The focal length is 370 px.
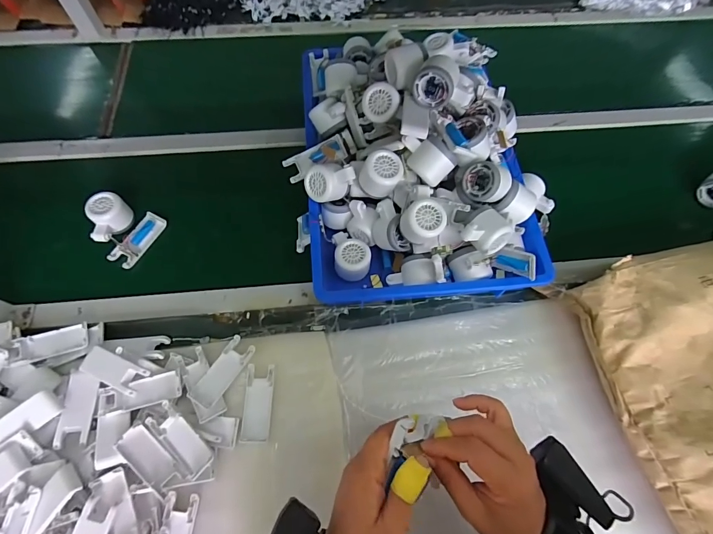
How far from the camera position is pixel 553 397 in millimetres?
549

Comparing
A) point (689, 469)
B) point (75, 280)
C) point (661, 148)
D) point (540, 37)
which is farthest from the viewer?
point (540, 37)

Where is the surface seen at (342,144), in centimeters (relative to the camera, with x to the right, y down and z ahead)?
(-2.3, -20.3, 61.0)

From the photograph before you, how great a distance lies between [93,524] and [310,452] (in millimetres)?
263

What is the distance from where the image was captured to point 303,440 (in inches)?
20.25

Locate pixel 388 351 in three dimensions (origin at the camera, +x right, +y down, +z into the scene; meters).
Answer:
(0.050, 0.131, 0.571)

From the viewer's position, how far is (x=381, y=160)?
536 millimetres

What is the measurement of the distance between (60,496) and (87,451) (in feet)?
0.17

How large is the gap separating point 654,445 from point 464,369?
247mm

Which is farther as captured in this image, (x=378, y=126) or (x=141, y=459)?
(x=378, y=126)

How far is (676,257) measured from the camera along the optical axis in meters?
0.56

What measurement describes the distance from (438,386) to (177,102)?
77.1cm

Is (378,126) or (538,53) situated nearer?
(378,126)

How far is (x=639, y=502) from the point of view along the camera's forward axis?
0.49 metres

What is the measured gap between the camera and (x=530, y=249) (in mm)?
594

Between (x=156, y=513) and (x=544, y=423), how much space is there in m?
0.54

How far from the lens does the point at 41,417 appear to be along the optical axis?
1.571 ft

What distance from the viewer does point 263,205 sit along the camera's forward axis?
63.3 centimetres

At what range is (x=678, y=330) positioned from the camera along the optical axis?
1.683 feet

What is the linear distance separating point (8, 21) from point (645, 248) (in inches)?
61.24

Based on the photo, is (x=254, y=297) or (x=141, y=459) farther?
(x=254, y=297)

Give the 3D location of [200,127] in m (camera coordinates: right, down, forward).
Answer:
(-0.347, -0.310, 0.822)

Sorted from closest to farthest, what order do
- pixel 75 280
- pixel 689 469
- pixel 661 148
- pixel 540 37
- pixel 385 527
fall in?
pixel 385 527 → pixel 689 469 → pixel 75 280 → pixel 661 148 → pixel 540 37
